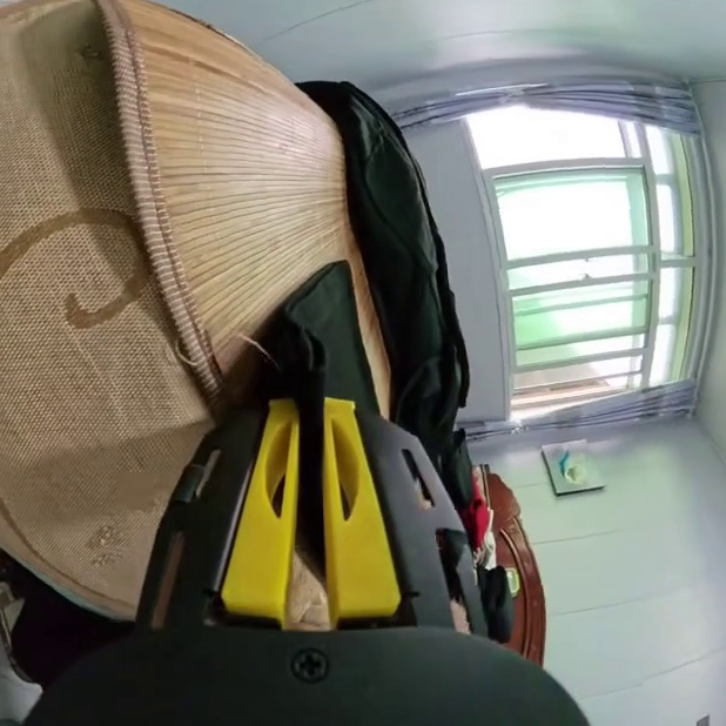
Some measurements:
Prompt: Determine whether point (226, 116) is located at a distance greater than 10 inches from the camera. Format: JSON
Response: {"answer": false}

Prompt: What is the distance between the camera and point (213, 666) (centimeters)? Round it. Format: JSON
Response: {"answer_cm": 4}

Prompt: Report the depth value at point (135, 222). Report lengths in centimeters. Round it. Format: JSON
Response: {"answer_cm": 12}

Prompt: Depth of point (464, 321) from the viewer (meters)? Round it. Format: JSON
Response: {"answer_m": 2.70}

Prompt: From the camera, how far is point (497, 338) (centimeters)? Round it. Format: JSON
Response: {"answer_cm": 276}

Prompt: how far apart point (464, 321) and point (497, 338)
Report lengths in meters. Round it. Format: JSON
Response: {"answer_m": 0.34}

